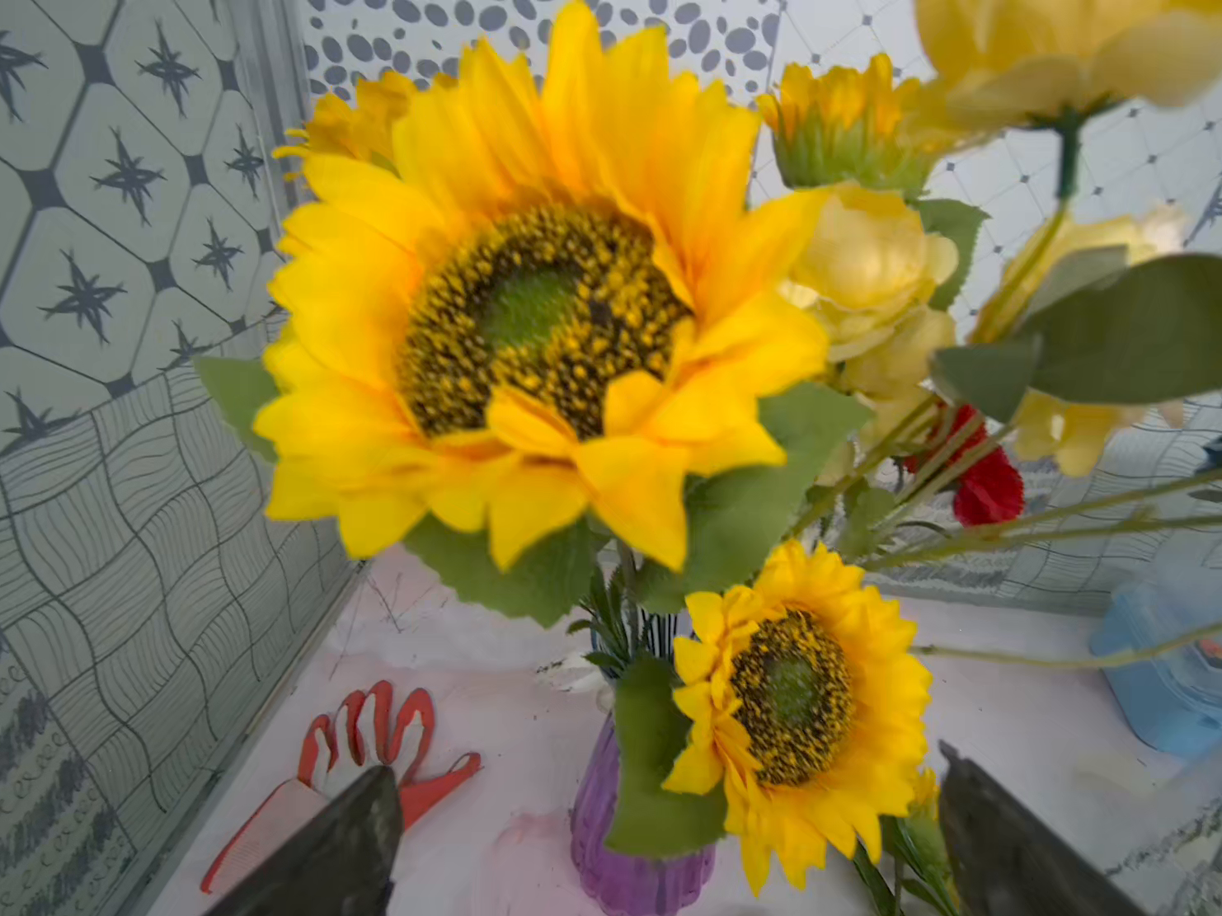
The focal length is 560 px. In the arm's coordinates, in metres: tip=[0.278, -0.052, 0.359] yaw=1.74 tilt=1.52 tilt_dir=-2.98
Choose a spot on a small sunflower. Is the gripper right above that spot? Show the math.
Small sunflower: pixel (806, 695)
Going straight down, the gripper lands at: (671, 795)
Error right in the picture ≈ 0.050 m
Error up in the picture ≈ 0.066 m
Picture right, in the arm's axes = (cos(yaw), sin(yaw)) = (cos(1.74), sin(1.74)) = (-0.168, 0.986)
Picture up, in the arm's axes = (-sin(yaw), cos(yaw)) = (-0.986, -0.168)
Move = error right × picture right + error up × picture up = 0.050 × (-0.168, 0.986) + 0.066 × (-0.986, -0.168) = (-0.073, 0.038) m
New position = tip + move = (0.278, -0.052) + (-0.073, 0.038) = (0.205, -0.014) m
Distance to move = √((-0.073)² + 0.038²) = 0.082 m
Lined up (within 0.02 m)? 0.082 ≥ 0.02, so no
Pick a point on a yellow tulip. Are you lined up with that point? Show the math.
Yellow tulip: pixel (1025, 59)
Going straight down, the gripper lands at: (671, 795)
Error right in the picture ≈ 0.048 m
Error up in the picture ≈ 0.059 m
Picture right, in the arm's axes = (cos(yaw), sin(yaw)) = (cos(1.74), sin(1.74)) = (-0.168, 0.986)
Picture up, in the arm's axes = (-sin(yaw), cos(yaw)) = (-0.986, -0.168)
Move = error right × picture right + error up × picture up = 0.048 × (-0.168, 0.986) + 0.059 × (-0.986, -0.168) = (-0.066, 0.037) m
New position = tip + move = (0.278, -0.052) + (-0.066, 0.037) = (0.212, -0.015) m
Distance to move = √((-0.066)² + 0.037²) = 0.076 m
Lined up (within 0.02 m)? 0.076 ≥ 0.02, so no
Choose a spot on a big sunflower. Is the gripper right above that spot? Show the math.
Big sunflower: pixel (530, 355)
Going straight down, the gripper lands at: (671, 795)
Error right in the picture ≈ -0.030 m
Error up in the picture ≈ 0.028 m
Picture right, in the arm's axes = (cos(yaw), sin(yaw)) = (cos(1.74), sin(1.74)) = (-0.168, 0.986)
Picture up, in the arm's axes = (-sin(yaw), cos(yaw)) = (-0.986, -0.168)
Move = error right × picture right + error up × picture up = -0.030 × (-0.168, 0.986) + 0.028 × (-0.986, -0.168) = (-0.023, -0.034) m
New position = tip + move = (0.278, -0.052) + (-0.023, -0.034) = (0.255, -0.086) m
Distance to move = √((-0.023)² + (-0.034)²) = 0.041 m
Lined up (within 0.02 m)? 0.041 ≥ 0.02, so no
